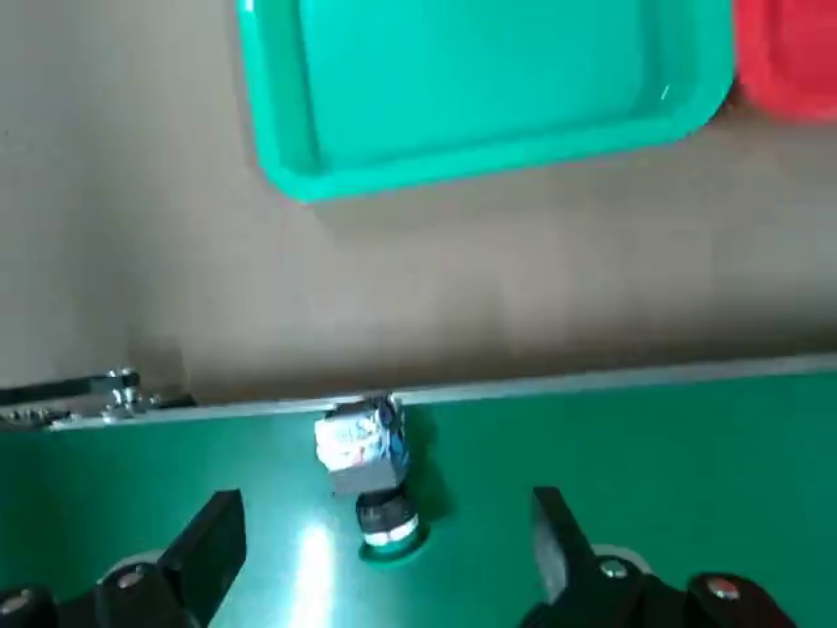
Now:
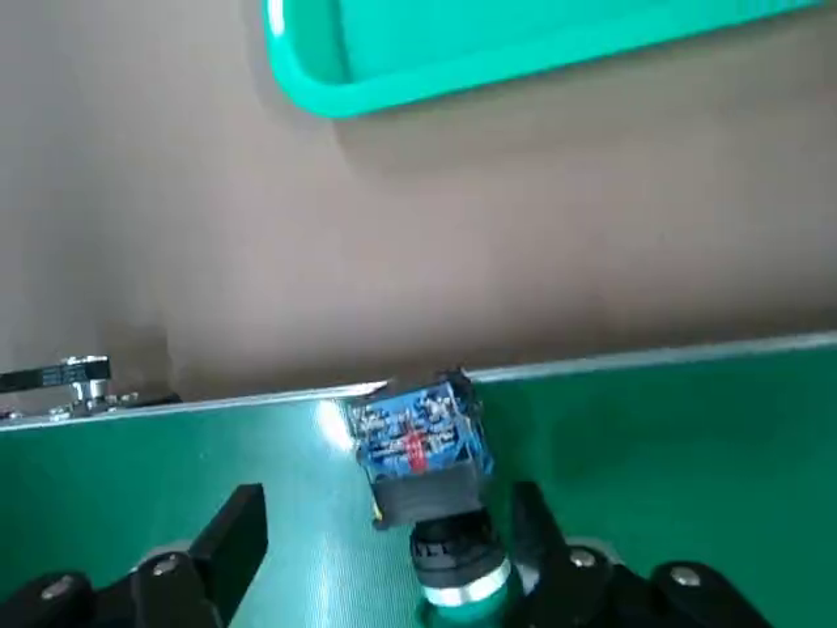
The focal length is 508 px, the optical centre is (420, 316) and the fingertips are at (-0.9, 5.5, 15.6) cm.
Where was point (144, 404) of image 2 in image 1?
[167, 406]
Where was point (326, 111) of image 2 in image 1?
[305, 197]
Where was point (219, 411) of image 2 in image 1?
[223, 419]
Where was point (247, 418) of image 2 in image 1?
[245, 424]
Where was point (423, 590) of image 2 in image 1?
[363, 535]
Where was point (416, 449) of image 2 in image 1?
[356, 451]
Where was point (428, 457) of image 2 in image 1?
[363, 456]
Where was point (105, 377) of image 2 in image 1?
[136, 384]
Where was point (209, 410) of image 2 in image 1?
[216, 418]
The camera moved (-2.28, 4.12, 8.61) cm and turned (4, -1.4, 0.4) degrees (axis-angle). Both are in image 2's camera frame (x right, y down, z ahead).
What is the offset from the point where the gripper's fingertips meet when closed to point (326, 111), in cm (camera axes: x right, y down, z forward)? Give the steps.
Match in image 1: (305, 197)
Lens distortion: small
Corrected for the turn = (305, 197) rotated by (-4, 1.4, -0.4) degrees = (319, 235)
Parallax in y = 235 - 111 = 124 px
Pixels from centre = 235 - 316 = -81 px
Depth = (focal length · move down - pixels from centre · move ahead) / parallax = (508 · 4.12 - (-81) · 8.61) / 124 = (2092.96 - (-697.41)) / 124 = 2790.37 / 124 = 22.5 cm
Right of the camera = (x - centre x) · depth / focal length = (326 - 420) · 22.5 / 508 = -4.2 cm
Down from the camera = (y - centre y) · depth / focal length = (111 - 316) · 22.5 / 508 = -9.1 cm
From the fingertips = (right, down, depth) - fingertips = (-4.2, -9.1, 22.5) - (-0.9, 5.5, 15.6) = (-3.3, -14.6, 6.9) cm
Between the fingers? no
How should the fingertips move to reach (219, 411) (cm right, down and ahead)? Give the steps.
Match in image 1: (223, 419)
Lens distortion: small
Corrected for the turn = (223, 419) rotated by (-4, 1.4, -0.4) degrees = (235, 457)
Parallax in y = 457 - 411 = 46 px
Pixels from centre = 457 - 316 = 141 px
Depth = (focal length · move down - pixels from centre · move ahead) / parallax = (508 · 4.12 - 141 · 8.61) / 46 = (2092.96 - 1214.01) / 46 = 878.95 / 46 = 19.1 cm
Right of the camera = (x - centre x) · depth / focal length = (219 - 420) · 19.1 / 508 = -7.6 cm
Down from the camera = (y - centre y) · depth / focal length = (411 - 316) · 19.1 / 508 = 3.6 cm
From the fingertips = (right, down, depth) - fingertips = (-7.6, 3.6, 19.1) - (-0.9, 5.5, 15.6) = (-6.7, -1.9, 3.5) cm
Between the fingers? no
